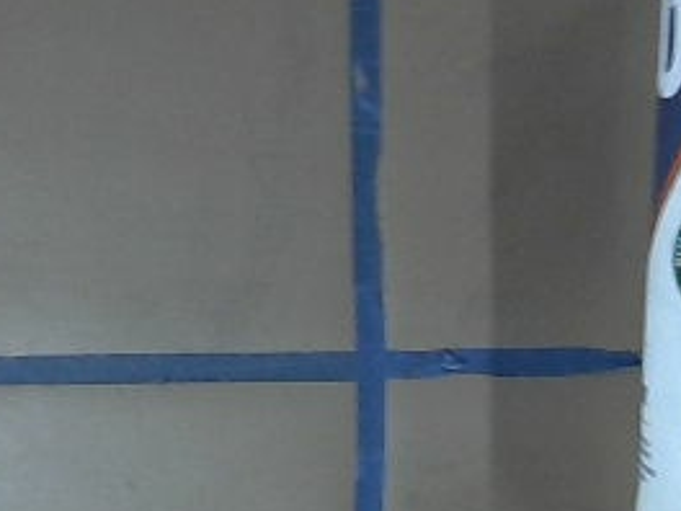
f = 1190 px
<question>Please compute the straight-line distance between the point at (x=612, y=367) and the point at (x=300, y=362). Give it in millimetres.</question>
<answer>106 mm.</answer>
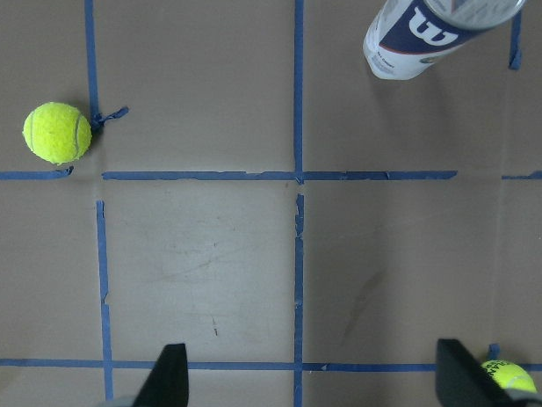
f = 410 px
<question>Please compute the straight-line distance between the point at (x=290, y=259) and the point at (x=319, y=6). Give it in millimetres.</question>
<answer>296 mm.</answer>
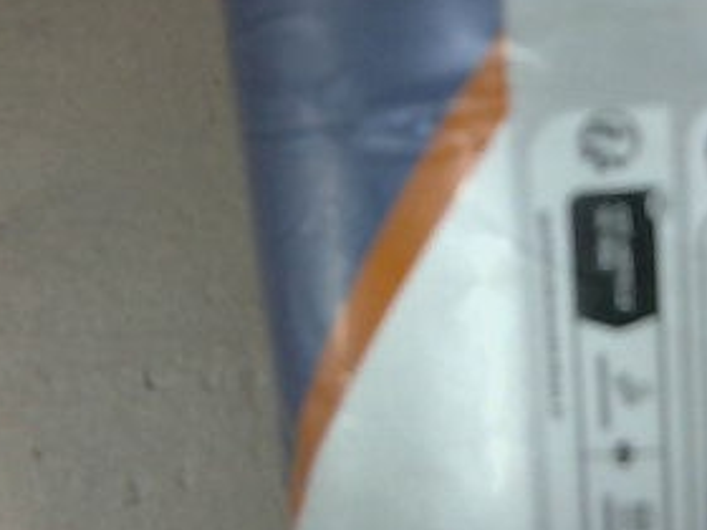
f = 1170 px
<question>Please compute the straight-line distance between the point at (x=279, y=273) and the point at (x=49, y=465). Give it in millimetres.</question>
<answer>92 mm.</answer>
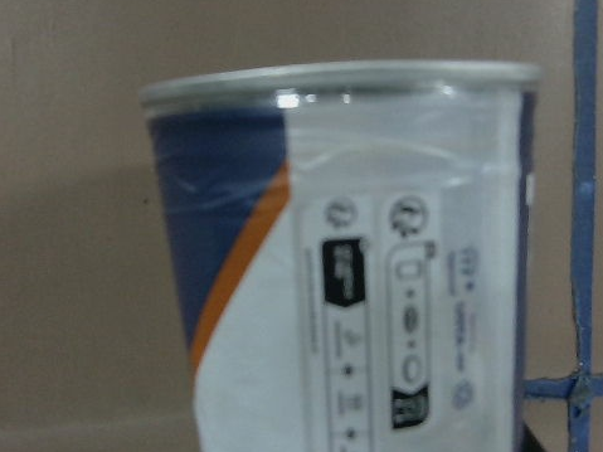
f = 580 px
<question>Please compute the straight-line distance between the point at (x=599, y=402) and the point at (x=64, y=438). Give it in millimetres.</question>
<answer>203 mm.</answer>
